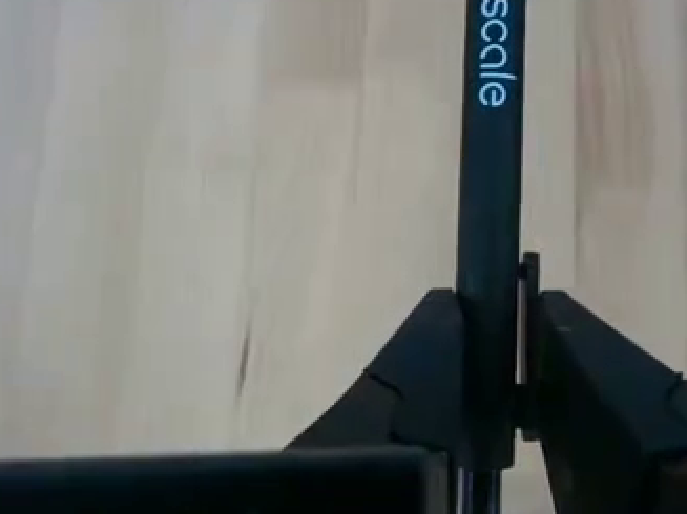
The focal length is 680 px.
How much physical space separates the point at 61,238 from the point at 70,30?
0.096 meters

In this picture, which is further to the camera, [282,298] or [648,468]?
[282,298]

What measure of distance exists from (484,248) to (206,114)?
0.229 metres

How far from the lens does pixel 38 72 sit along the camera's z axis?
0.326m

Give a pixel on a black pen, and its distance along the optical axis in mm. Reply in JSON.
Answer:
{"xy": [490, 108], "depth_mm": 107}

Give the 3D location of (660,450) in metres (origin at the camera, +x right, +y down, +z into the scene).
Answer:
(0.028, 0.017, 0.058)

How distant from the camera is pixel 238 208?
0.304 m

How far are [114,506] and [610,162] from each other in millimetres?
280

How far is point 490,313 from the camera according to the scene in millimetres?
105

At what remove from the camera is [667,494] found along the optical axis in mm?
55

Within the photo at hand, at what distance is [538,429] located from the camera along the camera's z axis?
9.8cm

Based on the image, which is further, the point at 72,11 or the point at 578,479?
the point at 72,11

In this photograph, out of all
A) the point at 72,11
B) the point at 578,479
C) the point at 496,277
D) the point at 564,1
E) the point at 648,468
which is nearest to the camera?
the point at 648,468

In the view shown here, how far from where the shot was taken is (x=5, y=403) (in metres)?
0.310

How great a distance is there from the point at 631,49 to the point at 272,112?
0.535 feet

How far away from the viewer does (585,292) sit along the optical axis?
0.908 feet

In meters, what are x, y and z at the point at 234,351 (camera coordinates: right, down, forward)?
(-0.044, 0.039, 0.297)

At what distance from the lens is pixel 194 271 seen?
0.304 meters
